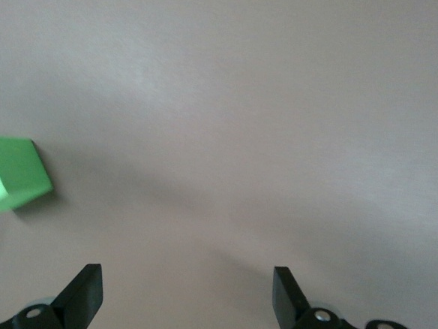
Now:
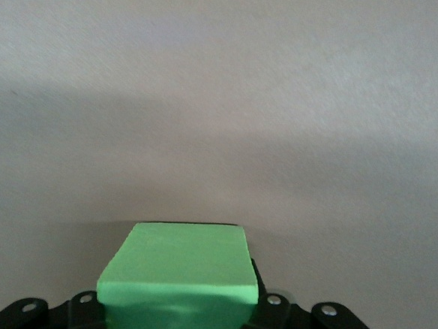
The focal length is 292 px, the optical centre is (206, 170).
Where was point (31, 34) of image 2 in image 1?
[388, 247]
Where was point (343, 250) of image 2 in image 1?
out of view
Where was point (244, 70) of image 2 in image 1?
out of view
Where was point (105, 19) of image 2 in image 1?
[431, 253]
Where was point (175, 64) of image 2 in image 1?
out of view
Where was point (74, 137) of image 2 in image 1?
[388, 301]
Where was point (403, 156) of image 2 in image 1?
out of view
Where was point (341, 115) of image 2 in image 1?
out of view
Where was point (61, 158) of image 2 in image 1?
[375, 308]
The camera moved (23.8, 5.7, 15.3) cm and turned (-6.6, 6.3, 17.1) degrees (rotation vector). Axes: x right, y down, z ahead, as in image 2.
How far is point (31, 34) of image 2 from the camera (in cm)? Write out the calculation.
Match in image 1: (388, 247)
Lens distortion: small
Corrected for the turn = (388, 247) rotated by (6.6, -6.3, -17.1) degrees = (353, 161)
Shift in x = 353 − 31 = 322 px
Pixels from centre = 353 − 206 = 147 px
Depth = (focal length × move right − pixels from centre × move ahead) ÷ shift = (292 × 23.8 − 147 × 15.3) ÷ 322 = (6949.6 − 2249.1) ÷ 322 = 4700.5 ÷ 322 = 14.6 cm
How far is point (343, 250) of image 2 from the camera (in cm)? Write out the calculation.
Match in image 1: out of view, so can't triangulate
Estimated depth ≈ 17.0 cm
